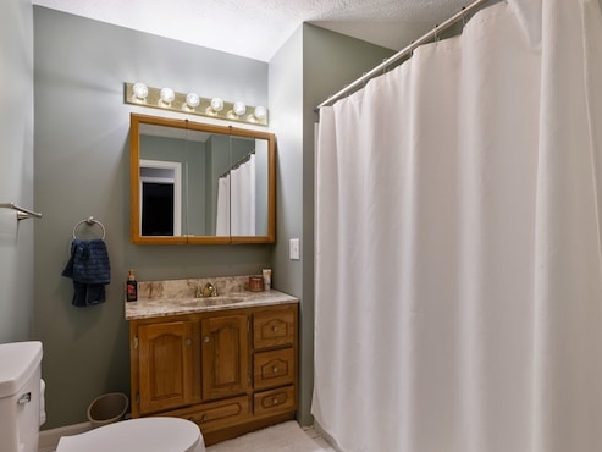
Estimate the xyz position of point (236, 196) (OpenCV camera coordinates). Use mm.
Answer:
(-476, -211, 2316)

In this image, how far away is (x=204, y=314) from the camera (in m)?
1.75

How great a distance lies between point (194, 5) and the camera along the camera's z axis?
1.91 m

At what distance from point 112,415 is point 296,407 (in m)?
1.15

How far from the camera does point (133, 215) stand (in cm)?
199

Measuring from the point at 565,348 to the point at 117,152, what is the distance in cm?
237

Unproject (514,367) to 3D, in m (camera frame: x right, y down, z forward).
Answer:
(0.65, 0.43, 0.95)

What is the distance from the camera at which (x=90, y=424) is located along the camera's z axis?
1780 mm

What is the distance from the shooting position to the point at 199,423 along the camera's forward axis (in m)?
1.71

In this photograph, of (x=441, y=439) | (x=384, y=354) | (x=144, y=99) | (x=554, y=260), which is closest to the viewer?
(x=554, y=260)

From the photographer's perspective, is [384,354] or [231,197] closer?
[384,354]

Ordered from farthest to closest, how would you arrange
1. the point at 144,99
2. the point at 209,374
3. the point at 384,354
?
1. the point at 144,99
2. the point at 209,374
3. the point at 384,354

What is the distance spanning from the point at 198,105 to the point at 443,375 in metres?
2.17

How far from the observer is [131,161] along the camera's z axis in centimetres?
202

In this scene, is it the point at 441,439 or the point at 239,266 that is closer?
the point at 441,439

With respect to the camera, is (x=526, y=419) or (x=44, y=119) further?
(x=44, y=119)

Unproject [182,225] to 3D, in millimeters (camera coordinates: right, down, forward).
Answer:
(-807, 2, 2134)

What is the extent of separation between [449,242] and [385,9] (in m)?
1.59

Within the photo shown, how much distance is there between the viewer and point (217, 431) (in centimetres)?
180

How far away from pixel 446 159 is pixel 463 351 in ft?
2.23

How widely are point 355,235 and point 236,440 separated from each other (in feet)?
4.66

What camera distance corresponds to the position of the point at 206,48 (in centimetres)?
233

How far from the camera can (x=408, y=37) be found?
229 centimetres
